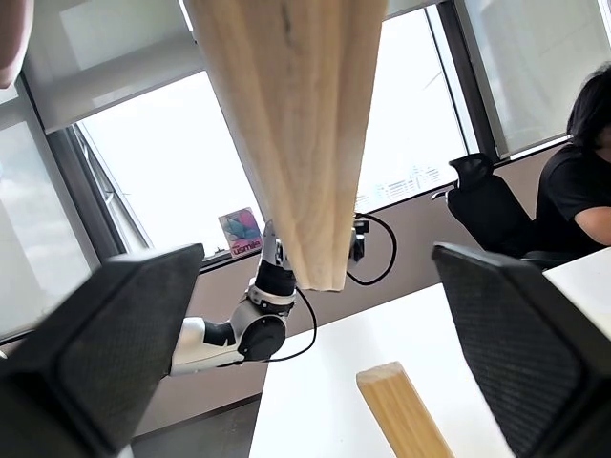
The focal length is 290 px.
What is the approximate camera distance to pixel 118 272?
0.062 meters

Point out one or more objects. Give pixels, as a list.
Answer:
- printed window sticker (240, 232)

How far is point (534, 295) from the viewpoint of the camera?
0.199ft

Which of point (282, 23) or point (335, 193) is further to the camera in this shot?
point (335, 193)

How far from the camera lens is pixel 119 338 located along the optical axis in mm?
58

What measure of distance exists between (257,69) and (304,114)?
0.061 feet

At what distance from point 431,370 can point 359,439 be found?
18.4 centimetres

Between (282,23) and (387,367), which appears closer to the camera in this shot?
(282,23)

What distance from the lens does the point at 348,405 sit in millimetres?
517

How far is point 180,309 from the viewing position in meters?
0.078

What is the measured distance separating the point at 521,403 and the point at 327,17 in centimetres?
9.9

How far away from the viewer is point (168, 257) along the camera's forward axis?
7.3cm

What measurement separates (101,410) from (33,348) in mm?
17

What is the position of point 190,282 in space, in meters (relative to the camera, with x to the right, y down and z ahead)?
(-0.034, 0.012, 0.083)

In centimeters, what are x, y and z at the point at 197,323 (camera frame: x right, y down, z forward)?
(-14.5, 10.4, 37.1)

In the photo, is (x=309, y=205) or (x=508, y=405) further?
(x=309, y=205)

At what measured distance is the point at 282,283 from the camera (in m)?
0.394

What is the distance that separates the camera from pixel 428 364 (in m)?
0.554
